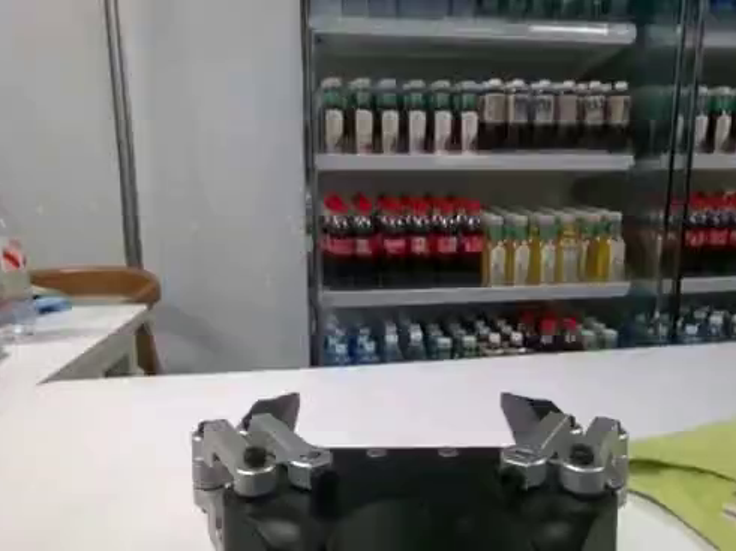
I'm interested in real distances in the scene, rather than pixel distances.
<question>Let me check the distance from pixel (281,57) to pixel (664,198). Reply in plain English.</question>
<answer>roughly 4.3 feet</answer>
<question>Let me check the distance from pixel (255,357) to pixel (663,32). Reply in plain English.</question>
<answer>roughly 5.4 feet</answer>
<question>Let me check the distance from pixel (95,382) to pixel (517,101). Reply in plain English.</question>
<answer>roughly 4.0 feet</answer>
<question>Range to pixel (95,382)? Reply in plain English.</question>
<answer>The depth is 1.9 feet.</answer>
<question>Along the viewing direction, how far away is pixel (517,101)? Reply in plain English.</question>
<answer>4.4 feet or so.</answer>
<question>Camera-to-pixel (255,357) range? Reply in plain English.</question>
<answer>Maybe 6.3 feet.</answer>
